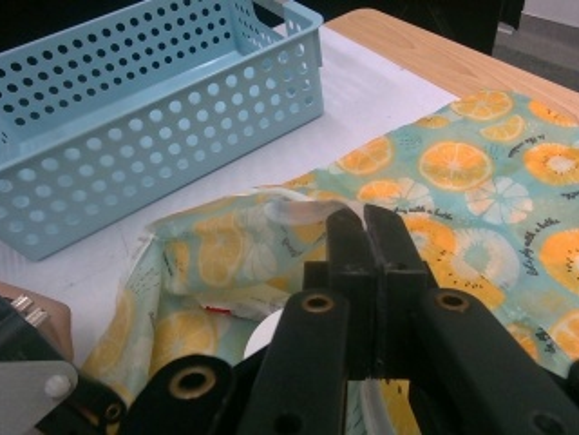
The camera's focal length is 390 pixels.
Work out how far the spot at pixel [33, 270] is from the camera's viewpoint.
0.312 m
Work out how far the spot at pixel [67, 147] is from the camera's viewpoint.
0.268 m
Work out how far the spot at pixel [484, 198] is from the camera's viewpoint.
0.255 m
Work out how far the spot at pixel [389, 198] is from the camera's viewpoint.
0.276 m
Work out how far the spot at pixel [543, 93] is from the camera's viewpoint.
0.347 m
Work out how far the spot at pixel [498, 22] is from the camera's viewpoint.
1.101 m
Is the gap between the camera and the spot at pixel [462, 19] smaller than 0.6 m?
No
